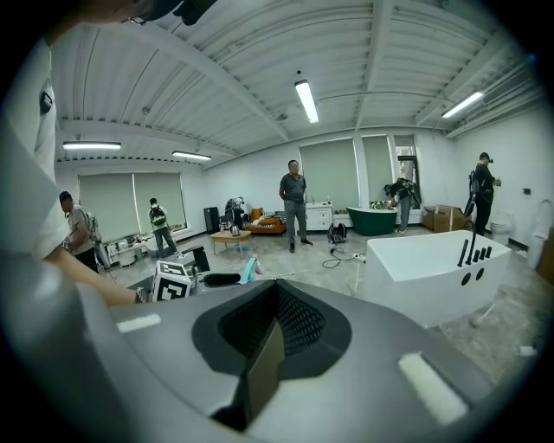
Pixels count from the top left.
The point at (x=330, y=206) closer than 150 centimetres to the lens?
nope
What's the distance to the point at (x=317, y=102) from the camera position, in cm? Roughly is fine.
194 centimetres
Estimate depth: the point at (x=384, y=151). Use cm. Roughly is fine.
276 centimetres
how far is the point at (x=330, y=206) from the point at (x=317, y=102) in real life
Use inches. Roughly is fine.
89 inches
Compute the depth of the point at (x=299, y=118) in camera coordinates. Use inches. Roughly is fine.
104 inches
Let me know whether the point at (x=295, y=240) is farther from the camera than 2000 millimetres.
yep
